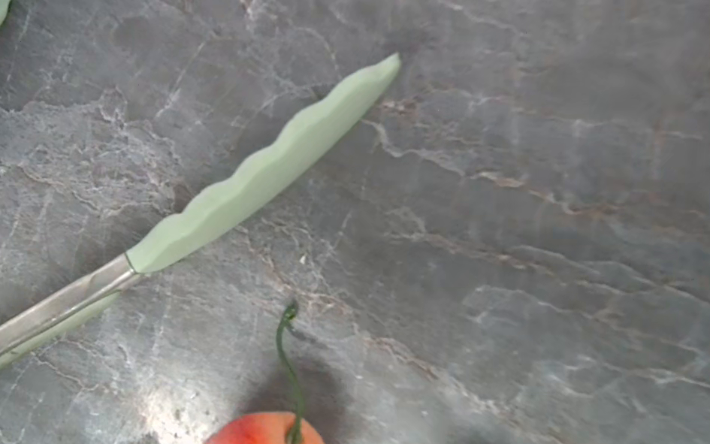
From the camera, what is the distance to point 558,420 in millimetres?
161

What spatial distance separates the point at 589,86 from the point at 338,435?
126mm

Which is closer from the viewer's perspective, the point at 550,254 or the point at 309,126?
the point at 309,126

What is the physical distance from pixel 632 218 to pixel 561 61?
0.048 meters

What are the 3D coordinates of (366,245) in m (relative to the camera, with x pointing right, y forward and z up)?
(0.002, 0.164, -0.007)

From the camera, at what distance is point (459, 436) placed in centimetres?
16.2

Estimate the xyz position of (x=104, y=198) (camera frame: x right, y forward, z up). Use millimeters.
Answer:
(-89, 168, 8)

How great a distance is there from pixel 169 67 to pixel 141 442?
0.122 m

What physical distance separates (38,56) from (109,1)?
32 millimetres

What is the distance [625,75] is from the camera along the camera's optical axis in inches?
6.37

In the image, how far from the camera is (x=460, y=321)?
0.534 ft

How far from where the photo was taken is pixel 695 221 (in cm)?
16.1

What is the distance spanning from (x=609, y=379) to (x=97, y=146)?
0.587 feet

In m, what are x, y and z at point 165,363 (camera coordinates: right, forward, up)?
(-0.066, 0.166, -0.046)

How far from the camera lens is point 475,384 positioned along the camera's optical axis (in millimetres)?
162

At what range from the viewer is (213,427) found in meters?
0.165

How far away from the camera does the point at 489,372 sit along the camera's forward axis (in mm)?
162

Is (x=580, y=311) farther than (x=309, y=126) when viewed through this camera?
Yes

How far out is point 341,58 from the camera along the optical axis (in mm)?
165

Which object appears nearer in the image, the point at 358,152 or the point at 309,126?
the point at 309,126

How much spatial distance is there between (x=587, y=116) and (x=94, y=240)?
0.537ft
